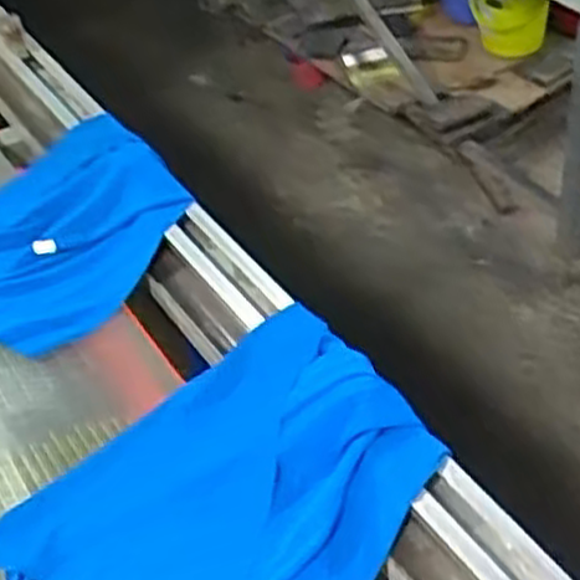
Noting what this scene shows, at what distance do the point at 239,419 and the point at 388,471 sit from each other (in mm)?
129

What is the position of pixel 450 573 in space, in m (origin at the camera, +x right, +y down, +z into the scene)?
(0.118, 0.209, 0.667)

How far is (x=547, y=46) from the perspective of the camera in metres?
2.25

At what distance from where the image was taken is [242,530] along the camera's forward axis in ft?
2.29

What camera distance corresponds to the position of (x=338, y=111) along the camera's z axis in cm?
247.8

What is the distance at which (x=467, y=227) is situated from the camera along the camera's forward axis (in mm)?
2046

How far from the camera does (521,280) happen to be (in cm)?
188.0

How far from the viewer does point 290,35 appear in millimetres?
2463

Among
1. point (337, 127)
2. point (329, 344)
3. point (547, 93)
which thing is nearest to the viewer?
point (329, 344)

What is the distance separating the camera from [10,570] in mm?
692

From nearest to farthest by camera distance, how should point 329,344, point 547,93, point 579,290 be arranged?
1. point 329,344
2. point 579,290
3. point 547,93

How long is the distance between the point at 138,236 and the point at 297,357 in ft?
0.83

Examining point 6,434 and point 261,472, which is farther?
point 6,434

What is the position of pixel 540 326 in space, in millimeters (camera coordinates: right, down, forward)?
(511, 73, 1867)

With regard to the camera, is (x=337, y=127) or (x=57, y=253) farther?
(x=337, y=127)

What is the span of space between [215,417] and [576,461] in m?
1.15

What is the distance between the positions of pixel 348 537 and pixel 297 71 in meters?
2.00

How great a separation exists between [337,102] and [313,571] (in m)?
1.97

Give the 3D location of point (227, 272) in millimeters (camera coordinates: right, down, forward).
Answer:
(-60, -16, 926)

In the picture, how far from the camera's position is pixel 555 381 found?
180.3 cm

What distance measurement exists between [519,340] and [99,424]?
3.976 ft

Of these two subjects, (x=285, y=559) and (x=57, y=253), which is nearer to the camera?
(x=285, y=559)

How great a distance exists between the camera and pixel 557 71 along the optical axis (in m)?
2.22
